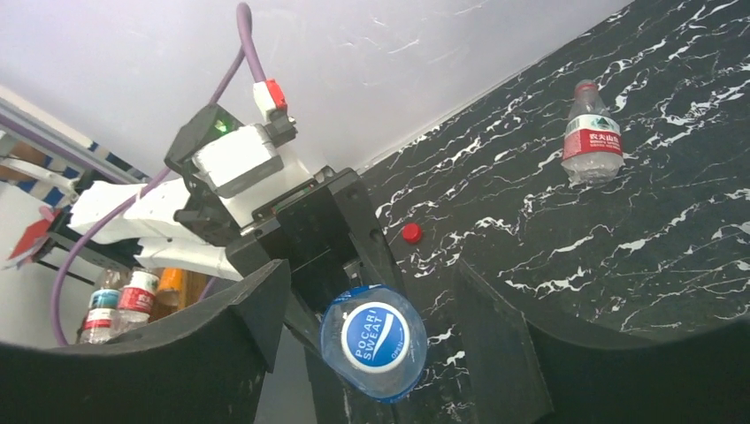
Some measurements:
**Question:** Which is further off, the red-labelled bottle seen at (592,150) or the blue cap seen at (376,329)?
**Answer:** the red-labelled bottle

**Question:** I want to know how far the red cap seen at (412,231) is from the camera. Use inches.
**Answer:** 25.0 inches

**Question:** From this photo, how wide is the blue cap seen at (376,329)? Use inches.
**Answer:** 1.1 inches

